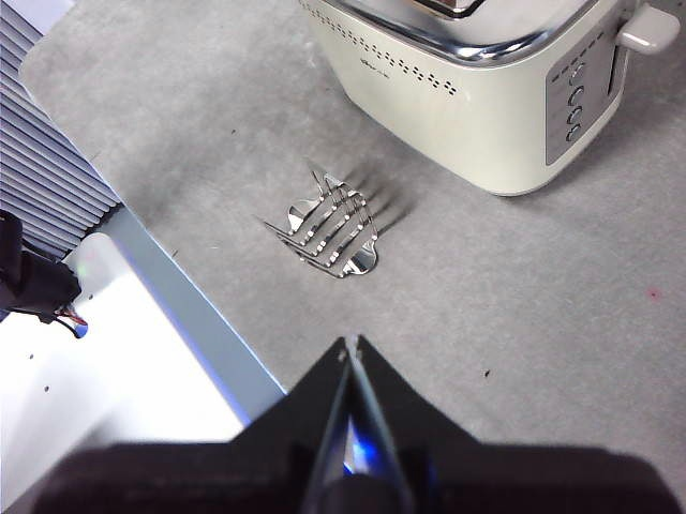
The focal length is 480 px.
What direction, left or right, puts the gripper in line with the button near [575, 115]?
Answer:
right
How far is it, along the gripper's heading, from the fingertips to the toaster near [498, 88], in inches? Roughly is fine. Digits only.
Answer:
8
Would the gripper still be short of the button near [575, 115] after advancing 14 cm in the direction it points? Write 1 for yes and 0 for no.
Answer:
1
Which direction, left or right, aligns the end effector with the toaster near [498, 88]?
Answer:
right
